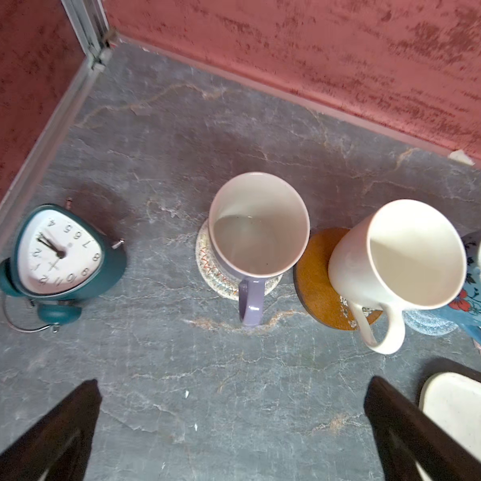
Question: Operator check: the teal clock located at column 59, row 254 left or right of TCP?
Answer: left

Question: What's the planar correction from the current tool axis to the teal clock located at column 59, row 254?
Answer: 158 mm to the left, then 35 mm down

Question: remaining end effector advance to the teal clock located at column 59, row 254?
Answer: around 152 mm

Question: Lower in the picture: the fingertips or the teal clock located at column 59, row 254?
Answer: the fingertips

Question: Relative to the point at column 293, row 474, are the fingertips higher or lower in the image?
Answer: higher

